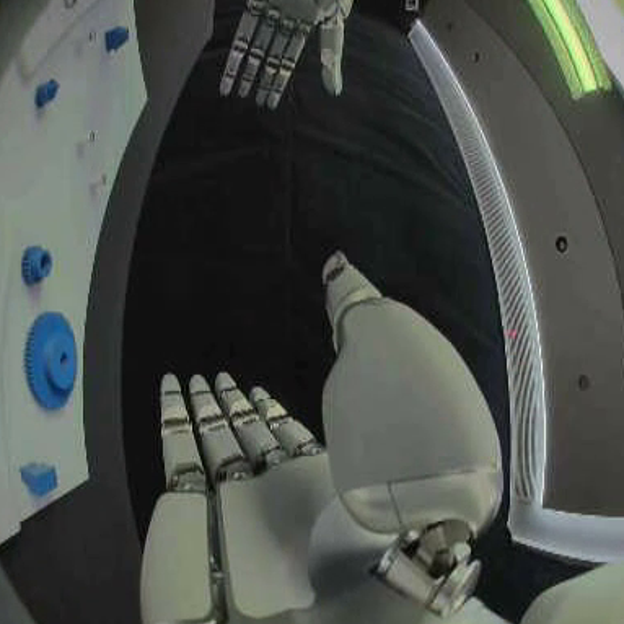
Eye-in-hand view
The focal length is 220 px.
Find the depth of the point at (419, 237).
[a] 1413 mm
[b] 892 mm
[c] 355 mm
[d] 562 mm
b
Find the depth of the point at (217, 207).
[a] 671 mm
[b] 425 mm
a
Find the depth of the point at (388, 145).
[a] 1653 mm
[b] 976 mm
b
